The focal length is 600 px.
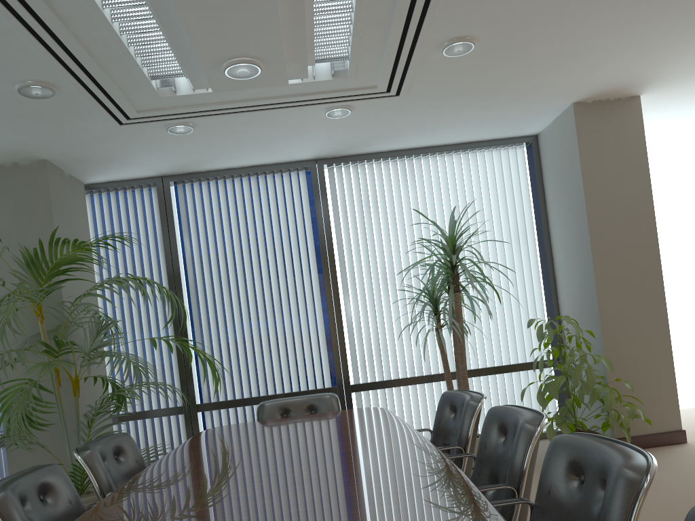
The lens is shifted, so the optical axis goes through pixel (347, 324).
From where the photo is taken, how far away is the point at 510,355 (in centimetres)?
611

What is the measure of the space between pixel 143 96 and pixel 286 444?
2.50m

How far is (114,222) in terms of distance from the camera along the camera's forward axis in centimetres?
595

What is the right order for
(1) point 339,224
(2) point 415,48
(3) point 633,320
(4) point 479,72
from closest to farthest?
(2) point 415,48 < (4) point 479,72 < (3) point 633,320 < (1) point 339,224

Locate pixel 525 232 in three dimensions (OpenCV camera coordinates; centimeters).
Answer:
(181, -94, 609)

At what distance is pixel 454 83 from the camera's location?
14.5ft

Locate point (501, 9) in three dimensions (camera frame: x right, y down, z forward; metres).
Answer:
(0.88, -1.80, 3.41)

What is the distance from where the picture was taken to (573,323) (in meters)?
4.89

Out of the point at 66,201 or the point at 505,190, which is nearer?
the point at 66,201

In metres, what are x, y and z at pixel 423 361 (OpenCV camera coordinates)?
(0.77, 0.38, 6.07)

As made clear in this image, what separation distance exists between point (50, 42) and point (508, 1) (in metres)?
2.49

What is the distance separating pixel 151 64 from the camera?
3.60 metres

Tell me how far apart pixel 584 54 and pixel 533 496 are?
3.12 m

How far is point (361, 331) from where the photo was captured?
19.7 feet

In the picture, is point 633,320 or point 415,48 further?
point 633,320

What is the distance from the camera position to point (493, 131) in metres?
5.74

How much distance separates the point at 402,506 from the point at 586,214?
13.3 ft

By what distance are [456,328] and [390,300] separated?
2.98ft

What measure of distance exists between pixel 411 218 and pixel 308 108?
6.06 feet

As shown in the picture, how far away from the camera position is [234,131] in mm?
4856

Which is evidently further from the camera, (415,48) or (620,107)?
(620,107)

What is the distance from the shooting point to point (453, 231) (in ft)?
16.3

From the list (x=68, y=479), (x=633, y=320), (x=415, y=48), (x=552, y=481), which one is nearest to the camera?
(x=552, y=481)
